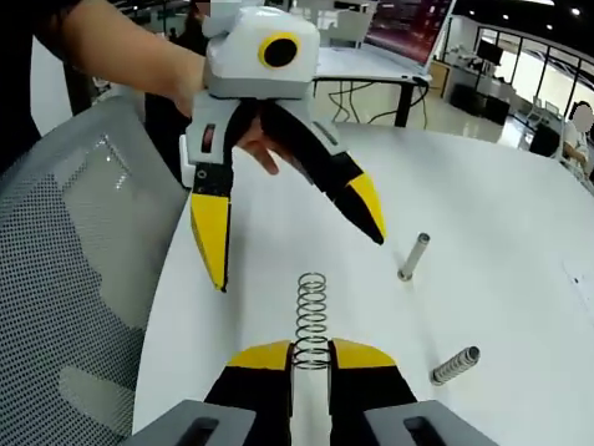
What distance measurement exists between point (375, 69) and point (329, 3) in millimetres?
5569

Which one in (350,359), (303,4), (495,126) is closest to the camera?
(350,359)

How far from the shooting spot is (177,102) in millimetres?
206

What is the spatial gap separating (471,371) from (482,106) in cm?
524.3

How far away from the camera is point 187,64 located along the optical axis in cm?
19.2

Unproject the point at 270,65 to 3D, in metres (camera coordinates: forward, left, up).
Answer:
(0.151, 0.017, 0.103)

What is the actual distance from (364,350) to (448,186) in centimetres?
40.3

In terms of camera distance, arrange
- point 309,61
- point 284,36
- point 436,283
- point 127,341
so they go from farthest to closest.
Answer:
point 436,283 > point 127,341 > point 309,61 > point 284,36

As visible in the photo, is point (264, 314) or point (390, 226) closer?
point (264, 314)

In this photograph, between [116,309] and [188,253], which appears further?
[188,253]

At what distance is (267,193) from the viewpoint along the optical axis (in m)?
0.354

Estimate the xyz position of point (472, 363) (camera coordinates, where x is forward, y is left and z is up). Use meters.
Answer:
(0.133, -0.120, -0.096)

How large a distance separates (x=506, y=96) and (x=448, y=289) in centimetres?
568.7

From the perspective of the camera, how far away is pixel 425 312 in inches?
8.79

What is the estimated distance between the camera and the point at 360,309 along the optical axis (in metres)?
0.226

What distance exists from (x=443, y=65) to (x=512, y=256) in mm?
5001

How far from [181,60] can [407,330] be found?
32.2 cm

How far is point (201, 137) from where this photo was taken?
15.0cm

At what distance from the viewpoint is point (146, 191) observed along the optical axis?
0.918 feet

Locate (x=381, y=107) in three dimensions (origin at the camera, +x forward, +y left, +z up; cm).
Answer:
(301.0, -106.7, 146.8)

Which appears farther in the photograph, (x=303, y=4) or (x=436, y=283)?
(x=303, y=4)

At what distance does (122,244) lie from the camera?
229 millimetres

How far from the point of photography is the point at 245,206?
1.089ft
